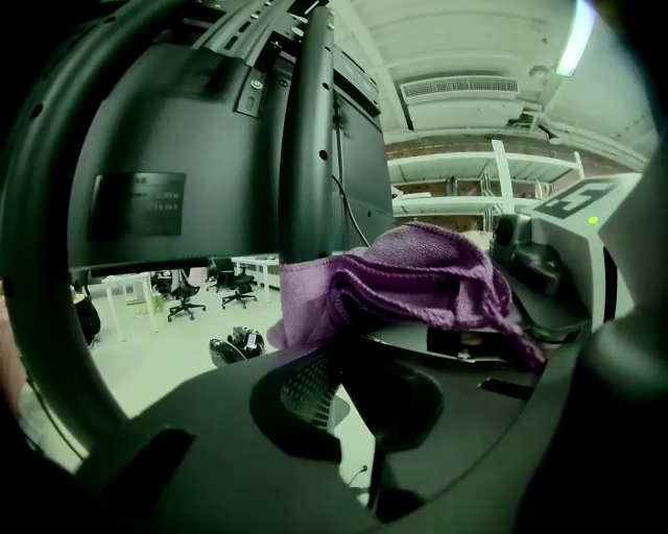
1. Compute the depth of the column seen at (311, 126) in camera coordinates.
11.1 cm
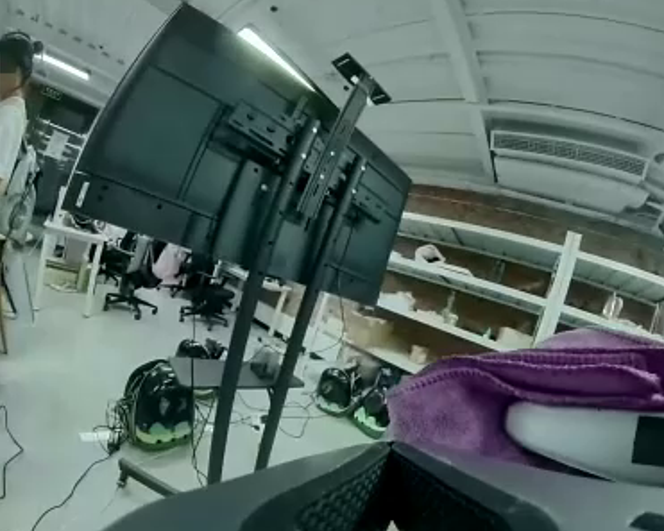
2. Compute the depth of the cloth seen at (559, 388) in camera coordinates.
8.5 cm
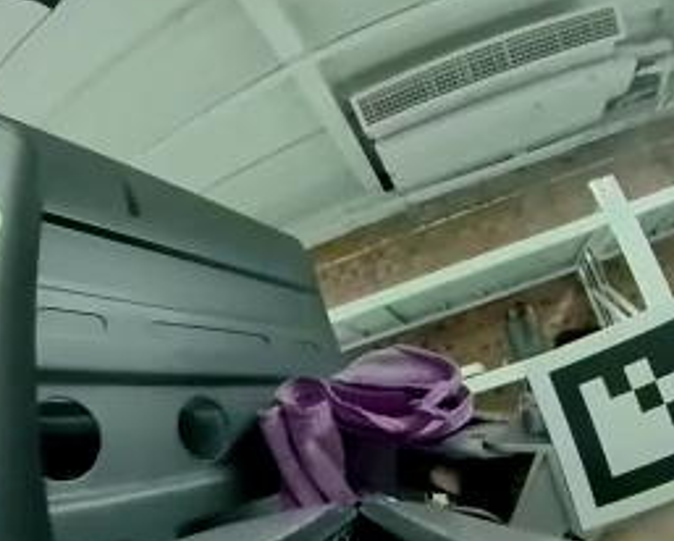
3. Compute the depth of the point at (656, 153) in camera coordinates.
190.0 cm
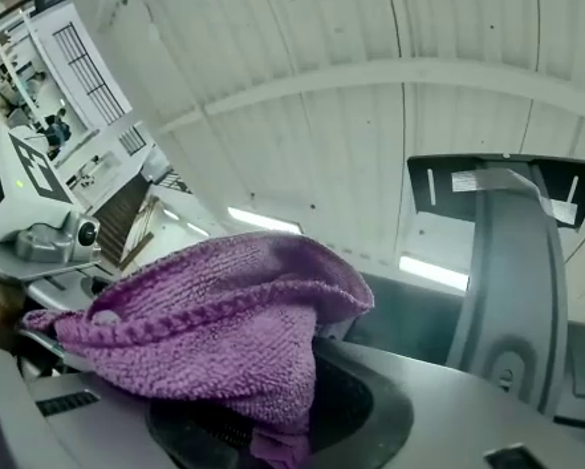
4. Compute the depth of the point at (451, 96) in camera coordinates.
79.7 cm
